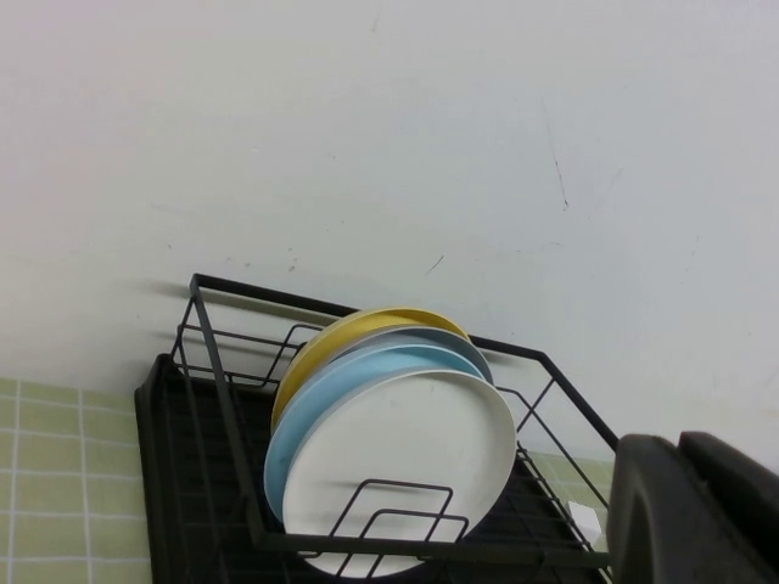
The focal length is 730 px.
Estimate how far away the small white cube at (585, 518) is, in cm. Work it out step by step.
Physical span ≈ 4.8 cm
Edges: (578, 504), (596, 541)
Span in the image = √((596 − 578)² + (541 − 504)²) = 41 px
Distance = focal length × physical span ÷ span in the image = 730 × 4.8 ÷ 41 = 85.5 cm
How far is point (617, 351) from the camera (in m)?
0.931
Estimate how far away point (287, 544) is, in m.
0.457
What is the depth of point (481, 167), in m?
0.722
